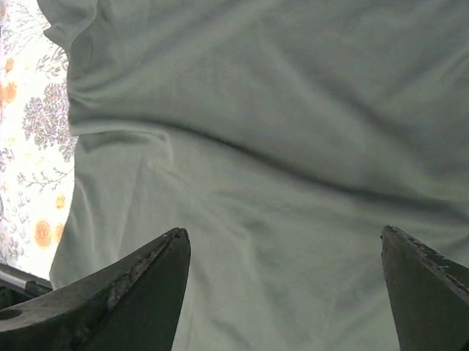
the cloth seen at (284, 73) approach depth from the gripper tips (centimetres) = 21
